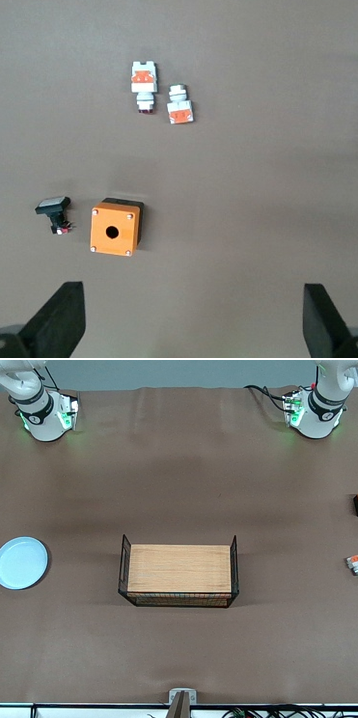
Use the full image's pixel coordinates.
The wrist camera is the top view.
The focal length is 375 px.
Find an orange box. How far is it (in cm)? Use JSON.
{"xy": [117, 226], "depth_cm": 61.1}
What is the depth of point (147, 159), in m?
0.652
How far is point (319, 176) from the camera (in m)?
0.649
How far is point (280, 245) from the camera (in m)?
0.673
